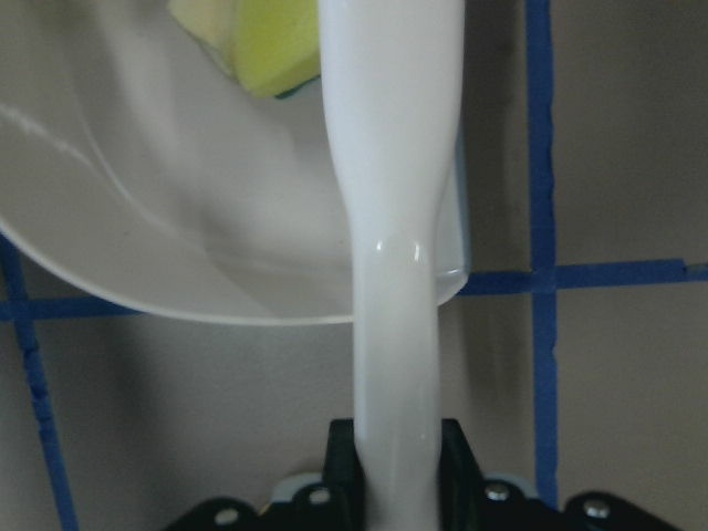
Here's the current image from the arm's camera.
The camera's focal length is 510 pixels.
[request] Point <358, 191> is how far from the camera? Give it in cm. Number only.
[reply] 13.9
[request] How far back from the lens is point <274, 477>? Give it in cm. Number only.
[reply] 24.5
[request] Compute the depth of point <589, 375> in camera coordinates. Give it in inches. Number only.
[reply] 8.6
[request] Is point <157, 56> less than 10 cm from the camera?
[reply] no
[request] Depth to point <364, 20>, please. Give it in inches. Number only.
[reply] 5.2
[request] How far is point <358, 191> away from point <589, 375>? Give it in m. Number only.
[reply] 0.142
